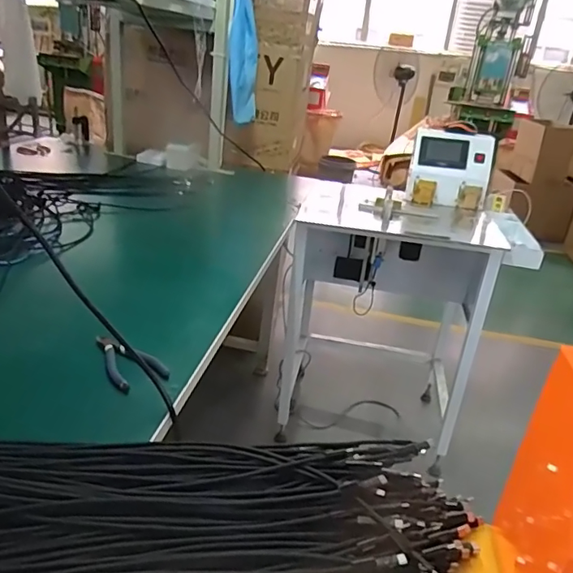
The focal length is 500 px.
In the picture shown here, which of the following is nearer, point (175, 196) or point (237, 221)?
point (175, 196)

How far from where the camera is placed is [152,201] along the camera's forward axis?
136.2 cm

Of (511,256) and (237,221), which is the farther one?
(237,221)

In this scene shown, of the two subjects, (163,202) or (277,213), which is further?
(277,213)

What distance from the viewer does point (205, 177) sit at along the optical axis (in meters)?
1.48

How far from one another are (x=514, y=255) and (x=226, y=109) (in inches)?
36.91

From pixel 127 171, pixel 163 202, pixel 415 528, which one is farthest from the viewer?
pixel 127 171

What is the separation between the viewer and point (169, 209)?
140.9 centimetres

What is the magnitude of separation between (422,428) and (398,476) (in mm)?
1454

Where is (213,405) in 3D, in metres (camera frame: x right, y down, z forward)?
(-0.287, 0.470, 1.969)

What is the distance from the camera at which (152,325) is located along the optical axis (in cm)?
152.7

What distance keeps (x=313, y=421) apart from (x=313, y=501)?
1.33m

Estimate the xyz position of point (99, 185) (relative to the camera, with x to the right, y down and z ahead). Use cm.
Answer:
(-51.4, -27.8, 137.0)

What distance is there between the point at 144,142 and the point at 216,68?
47.4cm

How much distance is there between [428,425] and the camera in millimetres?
1815

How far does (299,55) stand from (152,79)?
536mm

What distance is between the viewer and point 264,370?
1897 mm

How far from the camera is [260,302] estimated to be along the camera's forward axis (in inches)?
70.05

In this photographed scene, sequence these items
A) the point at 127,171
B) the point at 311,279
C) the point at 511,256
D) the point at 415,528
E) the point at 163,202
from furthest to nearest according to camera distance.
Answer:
the point at 311,279, the point at 127,171, the point at 163,202, the point at 511,256, the point at 415,528

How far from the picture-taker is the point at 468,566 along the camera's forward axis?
1.403 feet

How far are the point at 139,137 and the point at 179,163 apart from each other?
280 mm

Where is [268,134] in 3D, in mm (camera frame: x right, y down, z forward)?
(-62, -516, 1691)

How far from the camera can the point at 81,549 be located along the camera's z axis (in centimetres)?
38.9
